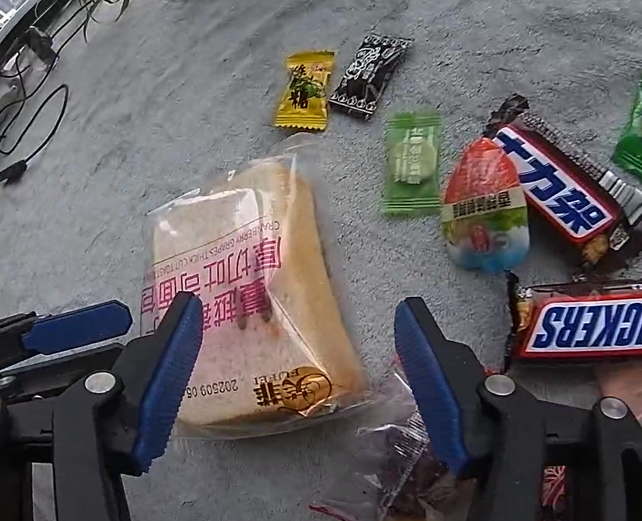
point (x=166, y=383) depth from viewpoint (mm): 85
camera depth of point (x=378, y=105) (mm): 188
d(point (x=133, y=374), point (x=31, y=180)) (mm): 405
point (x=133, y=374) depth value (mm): 81
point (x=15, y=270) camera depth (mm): 330
